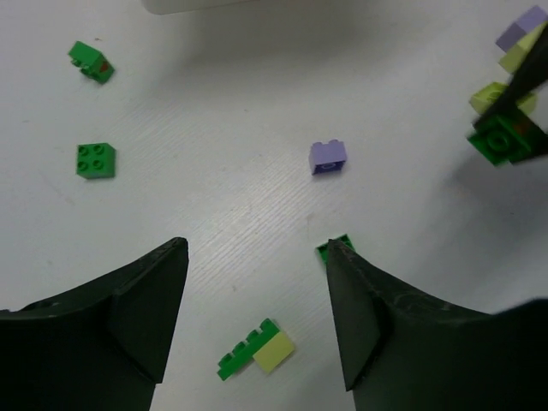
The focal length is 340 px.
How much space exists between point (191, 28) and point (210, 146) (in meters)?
0.150

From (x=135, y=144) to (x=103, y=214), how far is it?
0.269 feet

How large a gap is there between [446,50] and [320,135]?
174 millimetres

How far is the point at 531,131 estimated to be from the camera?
0.736ft

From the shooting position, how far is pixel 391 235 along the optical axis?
1.085ft

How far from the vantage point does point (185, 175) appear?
0.353m

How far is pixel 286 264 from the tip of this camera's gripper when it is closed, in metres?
0.185

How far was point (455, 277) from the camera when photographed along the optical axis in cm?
32.0

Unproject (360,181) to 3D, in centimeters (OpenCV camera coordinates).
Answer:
(9.5, -2.7, 34.3)

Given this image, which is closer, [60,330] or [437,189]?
[60,330]

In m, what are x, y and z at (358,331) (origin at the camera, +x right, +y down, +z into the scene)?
(0.026, 0.035, 0.094)

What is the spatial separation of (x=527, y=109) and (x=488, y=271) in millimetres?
164

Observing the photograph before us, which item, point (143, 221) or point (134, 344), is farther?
point (143, 221)

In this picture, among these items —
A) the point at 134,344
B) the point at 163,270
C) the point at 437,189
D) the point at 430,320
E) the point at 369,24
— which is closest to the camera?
the point at 430,320

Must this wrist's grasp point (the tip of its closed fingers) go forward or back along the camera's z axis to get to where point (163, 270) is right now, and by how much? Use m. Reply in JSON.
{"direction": "back", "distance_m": 0.032}

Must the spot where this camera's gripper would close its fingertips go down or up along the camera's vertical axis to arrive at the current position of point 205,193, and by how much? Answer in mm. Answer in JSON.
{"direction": "up", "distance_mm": 33}

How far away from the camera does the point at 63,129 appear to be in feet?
1.212

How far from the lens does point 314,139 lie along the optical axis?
1.165 ft

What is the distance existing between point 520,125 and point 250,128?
0.771 ft

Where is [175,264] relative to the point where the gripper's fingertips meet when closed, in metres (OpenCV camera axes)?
(-0.031, 0.005, -0.019)

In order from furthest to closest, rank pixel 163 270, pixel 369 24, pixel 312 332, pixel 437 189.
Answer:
pixel 369 24 > pixel 437 189 > pixel 312 332 > pixel 163 270

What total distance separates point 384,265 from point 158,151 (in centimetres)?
26.0

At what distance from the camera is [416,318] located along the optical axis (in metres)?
0.062

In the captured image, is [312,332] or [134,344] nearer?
[134,344]

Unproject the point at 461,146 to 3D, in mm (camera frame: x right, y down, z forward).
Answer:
(202, -64, 346)

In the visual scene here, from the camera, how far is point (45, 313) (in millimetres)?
67

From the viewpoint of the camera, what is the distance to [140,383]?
9.7 cm
